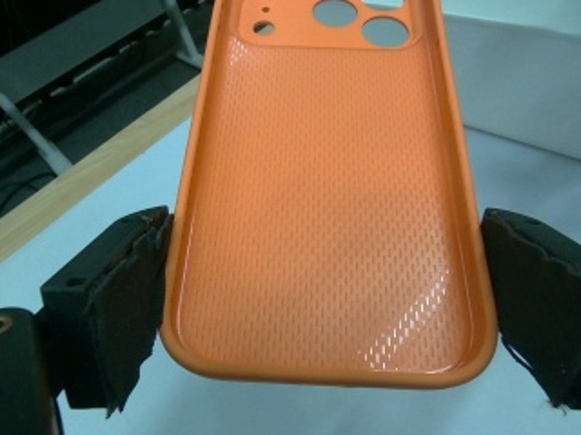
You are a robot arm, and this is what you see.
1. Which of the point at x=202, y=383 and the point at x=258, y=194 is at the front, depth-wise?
the point at x=258, y=194
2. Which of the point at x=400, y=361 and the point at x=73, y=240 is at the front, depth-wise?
the point at x=400, y=361
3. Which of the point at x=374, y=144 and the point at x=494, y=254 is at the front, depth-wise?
the point at x=494, y=254
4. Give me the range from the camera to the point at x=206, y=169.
about 10.3 centimetres
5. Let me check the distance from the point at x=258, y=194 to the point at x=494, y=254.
about 5.5 centimetres
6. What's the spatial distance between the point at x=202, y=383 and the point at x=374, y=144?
about 19.6 centimetres
